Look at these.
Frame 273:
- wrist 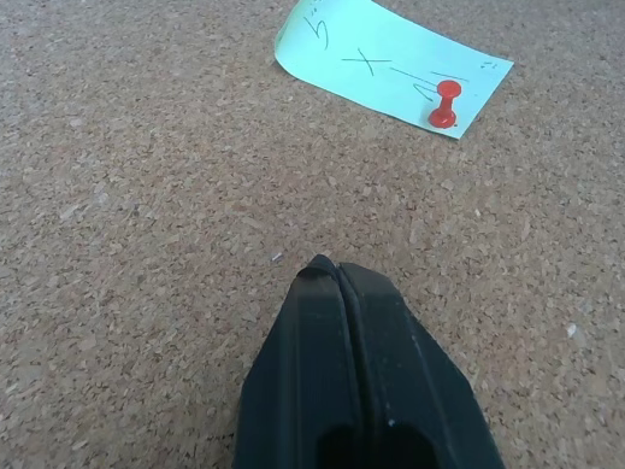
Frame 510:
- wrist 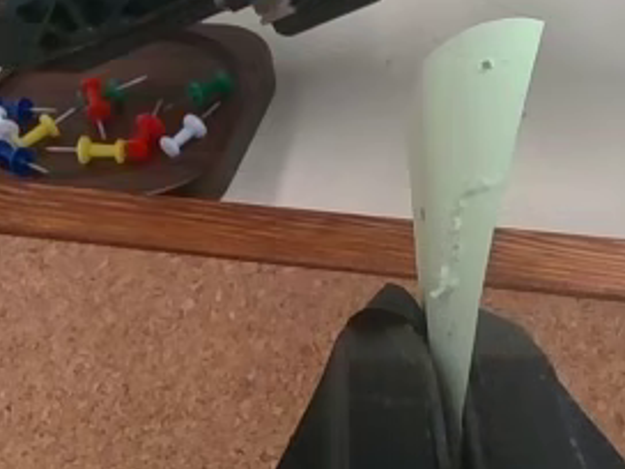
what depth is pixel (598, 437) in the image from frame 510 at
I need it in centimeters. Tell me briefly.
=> Somewhere near 7.0 centimeters.
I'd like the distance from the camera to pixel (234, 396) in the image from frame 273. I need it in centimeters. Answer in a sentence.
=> It's roughly 9.1 centimeters from the lens.
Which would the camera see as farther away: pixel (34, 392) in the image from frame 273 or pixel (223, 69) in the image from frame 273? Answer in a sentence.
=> I think pixel (223, 69) in the image from frame 273.
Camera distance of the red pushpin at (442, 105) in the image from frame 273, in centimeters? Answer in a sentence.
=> It's about 14.2 centimeters away.
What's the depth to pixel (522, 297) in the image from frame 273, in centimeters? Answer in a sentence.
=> That's 10.9 centimeters.
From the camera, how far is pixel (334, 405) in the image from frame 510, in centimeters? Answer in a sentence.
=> I'd say 7.2 centimeters.
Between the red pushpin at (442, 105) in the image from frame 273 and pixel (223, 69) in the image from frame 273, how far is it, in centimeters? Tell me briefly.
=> 7.3 centimeters
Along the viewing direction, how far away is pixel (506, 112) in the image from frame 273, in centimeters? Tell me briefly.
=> About 15.2 centimeters.
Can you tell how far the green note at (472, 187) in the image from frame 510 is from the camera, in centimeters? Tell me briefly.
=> Close to 8.4 centimeters.
